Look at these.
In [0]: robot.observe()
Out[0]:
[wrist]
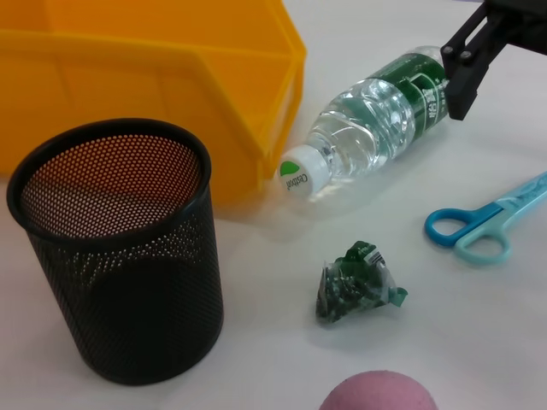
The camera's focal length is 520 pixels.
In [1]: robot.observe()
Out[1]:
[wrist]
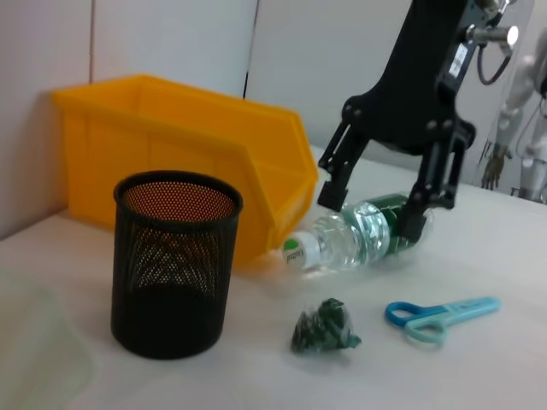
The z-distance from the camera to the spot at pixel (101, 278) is 41.7 cm.
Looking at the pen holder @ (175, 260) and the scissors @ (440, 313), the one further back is the scissors.
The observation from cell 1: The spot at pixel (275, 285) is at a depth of 44.7 cm.
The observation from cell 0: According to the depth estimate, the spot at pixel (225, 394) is 25.4 cm from the camera.
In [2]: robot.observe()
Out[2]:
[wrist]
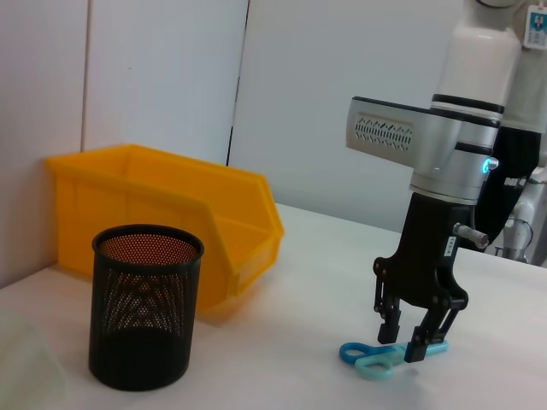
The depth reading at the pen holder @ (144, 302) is 37.1 cm.
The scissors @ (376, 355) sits 47.1 cm from the camera.
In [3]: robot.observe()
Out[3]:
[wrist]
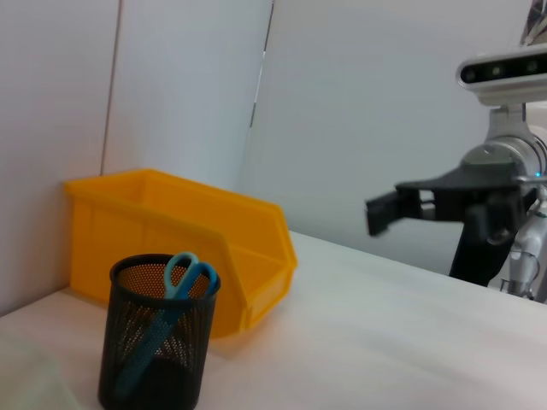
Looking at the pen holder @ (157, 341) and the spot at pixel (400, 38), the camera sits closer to the pen holder @ (157, 341).
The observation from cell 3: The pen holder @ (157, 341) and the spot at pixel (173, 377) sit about 3.4 cm from each other.
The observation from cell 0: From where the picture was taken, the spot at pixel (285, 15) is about 38.2 cm away.
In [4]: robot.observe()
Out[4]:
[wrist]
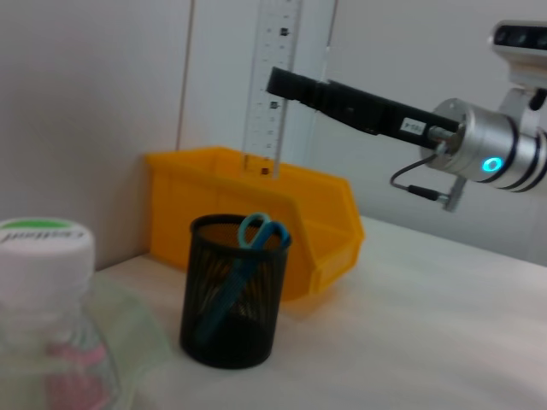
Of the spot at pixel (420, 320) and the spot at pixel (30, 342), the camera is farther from the spot at pixel (420, 320).
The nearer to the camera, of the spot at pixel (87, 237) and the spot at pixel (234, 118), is the spot at pixel (87, 237).
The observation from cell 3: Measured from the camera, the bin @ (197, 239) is 47.8 cm away.
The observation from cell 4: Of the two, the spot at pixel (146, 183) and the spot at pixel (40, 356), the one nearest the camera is the spot at pixel (40, 356).
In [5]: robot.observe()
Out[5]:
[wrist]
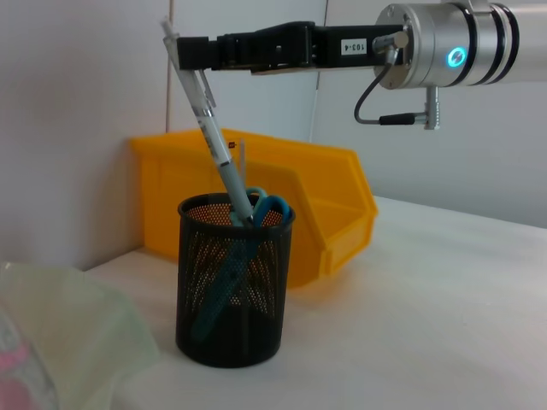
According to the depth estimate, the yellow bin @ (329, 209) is 56.0 cm from the camera.
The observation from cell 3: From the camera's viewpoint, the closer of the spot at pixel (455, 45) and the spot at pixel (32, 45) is the spot at pixel (32, 45).
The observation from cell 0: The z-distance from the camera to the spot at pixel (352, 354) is 27.0 cm.
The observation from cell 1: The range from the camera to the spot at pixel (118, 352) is 34.4 cm.
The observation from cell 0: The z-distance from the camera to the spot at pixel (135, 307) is 22.4 cm.
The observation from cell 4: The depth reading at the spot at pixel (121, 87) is 50.8 cm.
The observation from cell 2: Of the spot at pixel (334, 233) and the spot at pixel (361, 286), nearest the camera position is the spot at pixel (361, 286).
